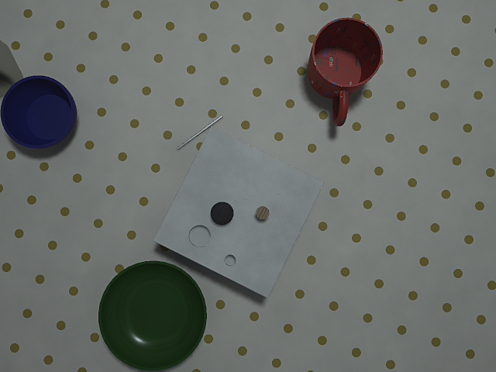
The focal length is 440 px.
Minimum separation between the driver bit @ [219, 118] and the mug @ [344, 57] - 11.5 cm
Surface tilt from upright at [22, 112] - 32°
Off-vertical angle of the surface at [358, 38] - 3°
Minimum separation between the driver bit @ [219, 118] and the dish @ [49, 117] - 12.1 cm
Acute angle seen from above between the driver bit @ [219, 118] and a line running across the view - 37°
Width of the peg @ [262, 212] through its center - 1.4 cm
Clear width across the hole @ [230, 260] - 1.3 cm
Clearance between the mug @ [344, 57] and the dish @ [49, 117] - 27.5 cm
